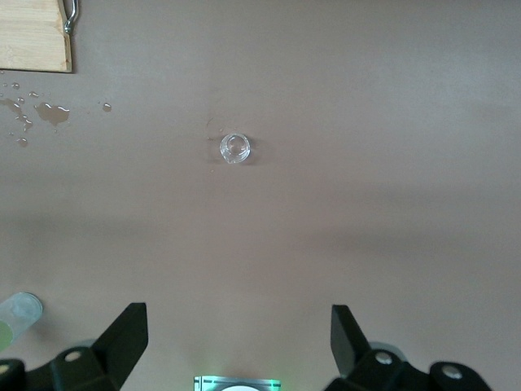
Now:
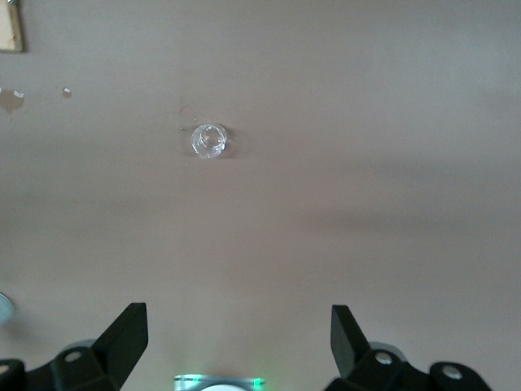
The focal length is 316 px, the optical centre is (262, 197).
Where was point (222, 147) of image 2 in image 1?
[246, 153]
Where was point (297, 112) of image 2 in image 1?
[312, 124]
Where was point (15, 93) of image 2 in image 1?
[62, 108]
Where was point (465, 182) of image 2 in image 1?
[465, 186]
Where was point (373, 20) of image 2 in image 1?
[378, 44]
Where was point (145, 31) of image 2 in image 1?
[179, 53]
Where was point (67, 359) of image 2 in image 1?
on the gripper
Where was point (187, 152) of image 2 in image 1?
[213, 160]
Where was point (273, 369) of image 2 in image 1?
[289, 370]
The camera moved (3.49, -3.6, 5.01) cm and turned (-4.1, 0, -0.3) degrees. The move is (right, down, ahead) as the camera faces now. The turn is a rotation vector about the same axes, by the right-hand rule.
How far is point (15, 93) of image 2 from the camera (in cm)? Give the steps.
Match in image 1: (62, 108)
Lens distortion: small
With the camera's turn undone = (62, 108) rotated by (4.1, 0, 0.3) degrees = (58, 82)
Shift in x = 58 - 15 = 43 px
Pixels from centre = 58 - 262 = -204 px
Depth = (focal length × move right - pixels from centre × move ahead) / shift = (316 × 3.49 - (-204) × 5.01) / 43 = (1102.84 - (-1022.04)) / 43 = 2124.88 / 43 = 49.4 cm
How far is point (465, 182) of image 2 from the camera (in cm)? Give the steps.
Match in image 1: (465, 186)
Lens distortion: small
With the camera's turn undone = (465, 186) rotated by (4.1, 0, 0.3) degrees = (466, 164)
Shift in y = 164 - 182 = -18 px
Pixels from centre = 164 - 197 = -33 px
Depth = (focal length × move down - pixels from centre × move ahead) / shift = (316 × (-3.6) - (-33) × 5.01) / (-18) = (-1137.6 - (-165.33)) / (-18) = -972.27 / (-18) = 54.0 cm
